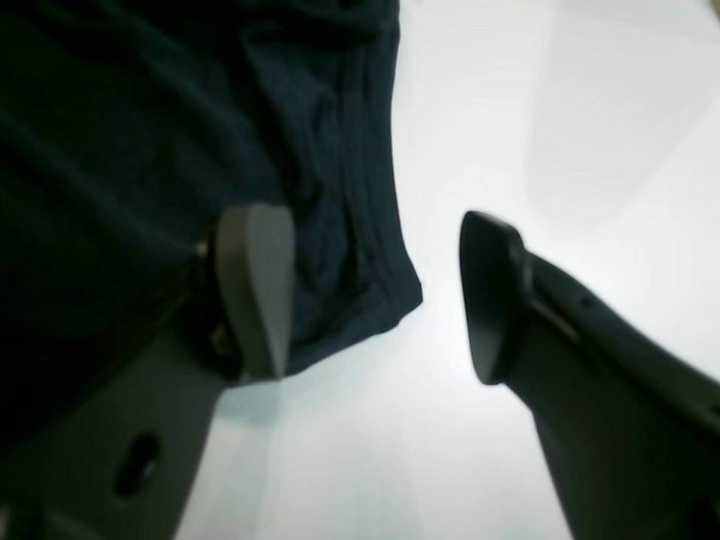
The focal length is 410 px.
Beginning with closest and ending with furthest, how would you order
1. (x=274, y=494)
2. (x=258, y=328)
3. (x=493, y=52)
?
(x=258, y=328) → (x=274, y=494) → (x=493, y=52)

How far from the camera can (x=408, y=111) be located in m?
0.212

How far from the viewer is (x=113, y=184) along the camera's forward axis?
0.516ft

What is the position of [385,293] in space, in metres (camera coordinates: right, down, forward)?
(0.010, 0.009, 0.163)

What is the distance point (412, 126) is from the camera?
0.689 feet

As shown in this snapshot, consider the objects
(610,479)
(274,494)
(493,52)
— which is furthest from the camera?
(493,52)

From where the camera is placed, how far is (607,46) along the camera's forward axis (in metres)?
0.266

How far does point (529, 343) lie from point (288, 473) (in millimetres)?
120

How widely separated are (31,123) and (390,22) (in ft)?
0.535

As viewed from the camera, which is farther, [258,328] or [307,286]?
[307,286]

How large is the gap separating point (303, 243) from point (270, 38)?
102 mm

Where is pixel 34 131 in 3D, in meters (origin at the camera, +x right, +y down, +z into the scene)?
(-0.121, -0.052, 0.157)

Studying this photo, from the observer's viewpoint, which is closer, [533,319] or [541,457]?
[533,319]

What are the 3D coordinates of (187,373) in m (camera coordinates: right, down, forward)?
(-0.033, 0.020, 0.080)

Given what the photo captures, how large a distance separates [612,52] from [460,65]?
122mm

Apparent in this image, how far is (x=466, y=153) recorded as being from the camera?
0.216 metres

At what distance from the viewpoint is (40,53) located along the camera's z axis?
0.165 m

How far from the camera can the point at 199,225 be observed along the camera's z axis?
0.513 ft

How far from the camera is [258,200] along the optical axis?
16.6cm

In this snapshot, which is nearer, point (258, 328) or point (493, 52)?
point (258, 328)

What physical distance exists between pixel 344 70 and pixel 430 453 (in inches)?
7.14

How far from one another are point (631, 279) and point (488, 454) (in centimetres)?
13.4

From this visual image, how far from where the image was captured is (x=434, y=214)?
8.00 inches
